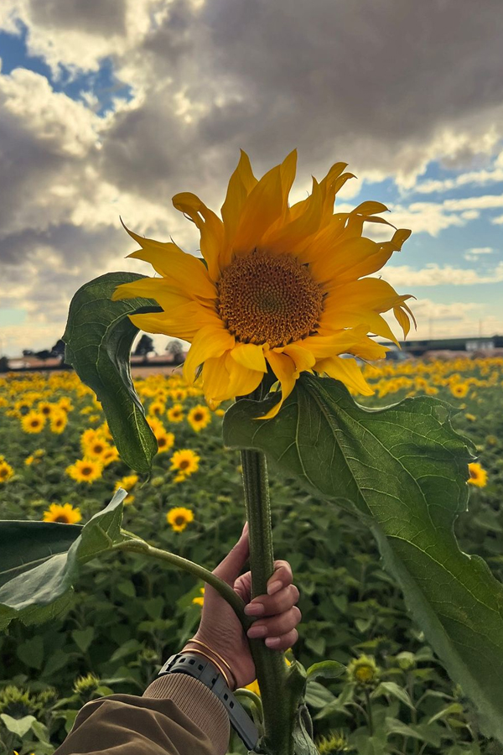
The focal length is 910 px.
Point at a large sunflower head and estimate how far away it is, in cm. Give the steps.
Location: (272, 285)
Edge pixels: (114, 298), (401, 245)
Size in the image = sqrt((401 - 114)^2 + (298 - 245)^2) = 292 px
Physical size: about 22.6 cm
Depth = focal length * physical size / size in the image = 910 * 22.6 / 292 = 70.4 cm
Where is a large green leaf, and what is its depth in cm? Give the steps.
Location: (111, 361)
Edge pixels: (93, 281), (137, 471)
Size in the image = sqrt((137 - 93)^2 + (471 - 281)^2) = 195 px
Physical size: about 16.4 cm
Depth = focal length * physical size / size in the image = 910 * 16.4 / 195 = 76.5 cm
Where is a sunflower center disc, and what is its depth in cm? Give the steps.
Location: (269, 299)
Edge pixels: (218, 288), (321, 311)
Size in the image = sqrt((321 - 218)^2 + (311 - 288)^2) = 106 px
Physical size: about 8.3 cm
Depth = focal length * physical size / size in the image = 910 * 8.3 / 106 = 71.3 cm
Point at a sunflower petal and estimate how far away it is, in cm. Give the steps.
Location: (237, 195)
Edge pixels: (227, 242), (246, 153)
Size in the image = sqrt((246 - 227)^2 + (242 - 153)^2) = 91 px
Physical size: about 6.9 cm
Depth = focal length * physical size / size in the image = 910 * 6.9 / 91 = 69.0 cm
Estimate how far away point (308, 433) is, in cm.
67.6
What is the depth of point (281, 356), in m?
0.679
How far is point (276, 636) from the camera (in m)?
0.796
